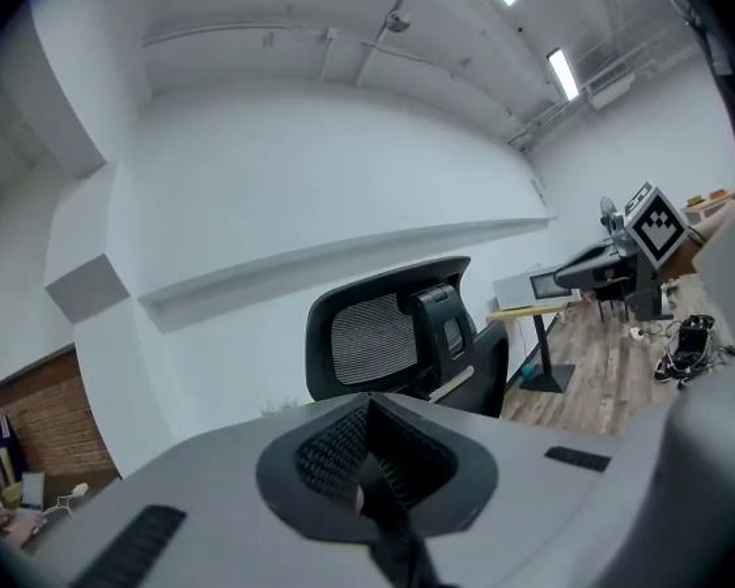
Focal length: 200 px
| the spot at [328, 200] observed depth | 1.00 meters. |
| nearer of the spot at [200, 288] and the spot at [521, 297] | The spot at [200, 288]. |
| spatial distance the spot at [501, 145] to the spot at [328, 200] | 3.66 meters. |
